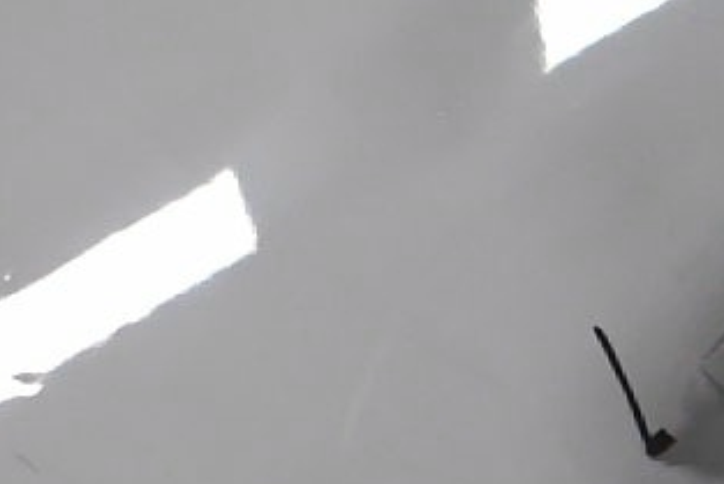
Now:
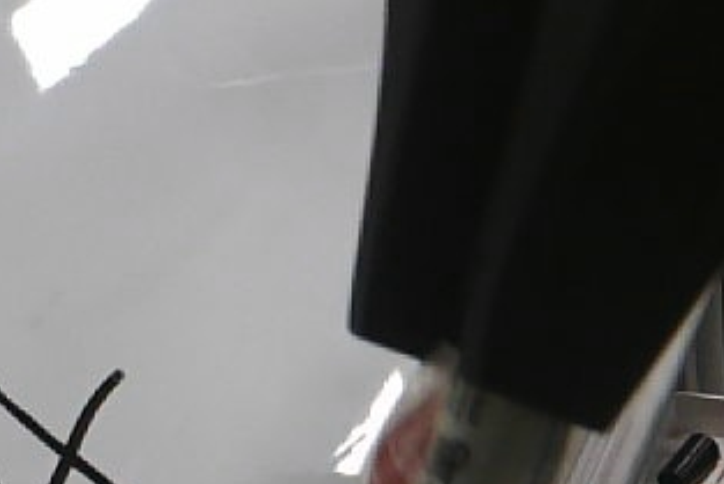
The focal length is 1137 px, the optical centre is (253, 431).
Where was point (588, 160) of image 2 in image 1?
out of view
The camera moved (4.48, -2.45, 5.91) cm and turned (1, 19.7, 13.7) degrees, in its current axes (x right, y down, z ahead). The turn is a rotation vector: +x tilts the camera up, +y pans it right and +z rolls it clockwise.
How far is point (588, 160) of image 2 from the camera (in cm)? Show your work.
In image 1: out of view, so can't triangulate
Depth ≈ 11.5 cm
